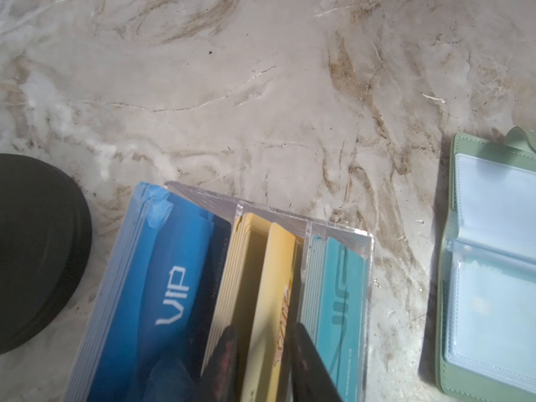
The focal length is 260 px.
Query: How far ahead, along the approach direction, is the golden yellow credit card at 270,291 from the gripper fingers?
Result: 17 millimeters.
